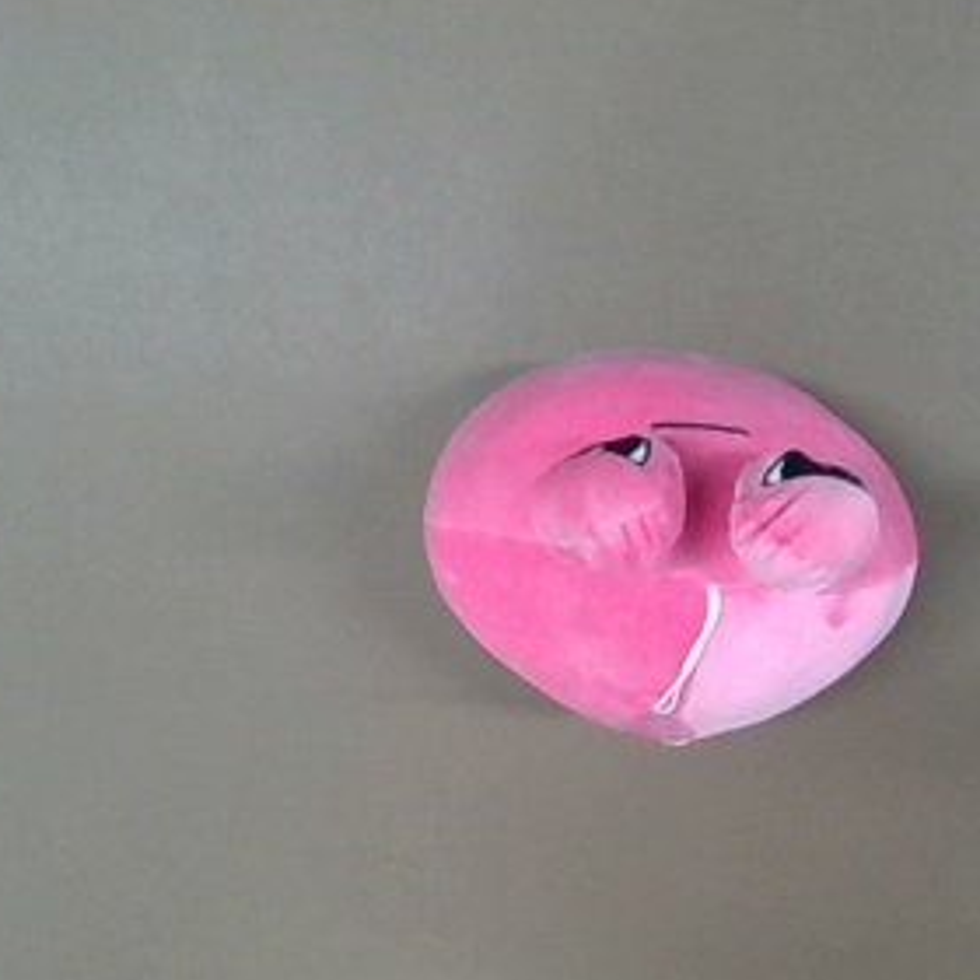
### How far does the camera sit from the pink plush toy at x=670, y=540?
17.3 in.

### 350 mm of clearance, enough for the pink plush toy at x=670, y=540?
Yes.

